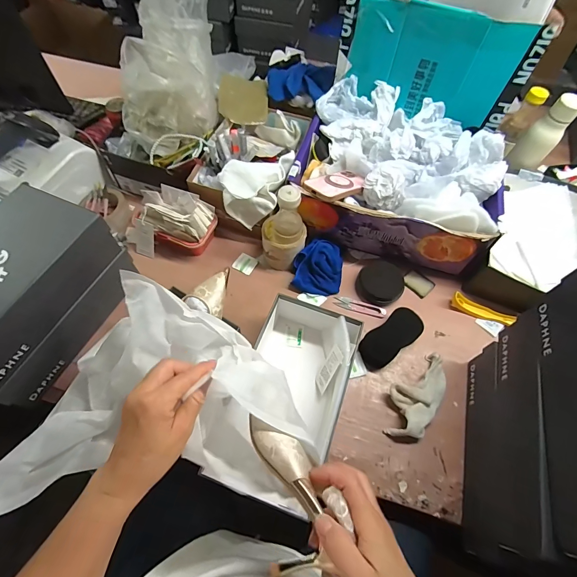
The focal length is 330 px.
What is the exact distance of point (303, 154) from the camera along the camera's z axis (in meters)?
0.665

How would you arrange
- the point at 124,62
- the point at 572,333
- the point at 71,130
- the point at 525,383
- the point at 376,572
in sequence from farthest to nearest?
the point at 71,130 → the point at 124,62 → the point at 525,383 → the point at 572,333 → the point at 376,572

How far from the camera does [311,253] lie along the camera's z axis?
0.661m

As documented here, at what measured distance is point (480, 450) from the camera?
0.496m

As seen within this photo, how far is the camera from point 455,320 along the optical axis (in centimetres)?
65.1

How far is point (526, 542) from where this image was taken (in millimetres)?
353

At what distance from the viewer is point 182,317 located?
424 millimetres

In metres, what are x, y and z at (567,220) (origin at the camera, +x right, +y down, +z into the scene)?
(0.581, -0.142, 0.682)

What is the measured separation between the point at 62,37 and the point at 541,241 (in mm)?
2033

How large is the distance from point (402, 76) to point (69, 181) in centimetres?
71.4

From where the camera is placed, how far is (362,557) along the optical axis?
0.266 meters

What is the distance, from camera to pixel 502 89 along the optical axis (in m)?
0.619

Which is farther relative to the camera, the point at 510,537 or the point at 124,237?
the point at 124,237

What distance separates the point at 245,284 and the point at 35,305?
1.138ft

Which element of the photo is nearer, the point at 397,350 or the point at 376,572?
the point at 376,572

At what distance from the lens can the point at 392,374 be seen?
0.600m

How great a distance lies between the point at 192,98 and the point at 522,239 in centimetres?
75.8

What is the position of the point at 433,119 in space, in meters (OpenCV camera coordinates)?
(0.287, -0.333, 0.646)

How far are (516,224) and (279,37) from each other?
756 mm

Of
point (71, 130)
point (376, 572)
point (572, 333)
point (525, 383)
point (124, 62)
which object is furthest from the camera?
point (71, 130)

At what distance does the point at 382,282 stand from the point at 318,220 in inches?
7.14

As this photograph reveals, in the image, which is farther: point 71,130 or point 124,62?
point 71,130

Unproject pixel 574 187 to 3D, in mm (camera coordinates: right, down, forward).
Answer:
(614, -217, 702)
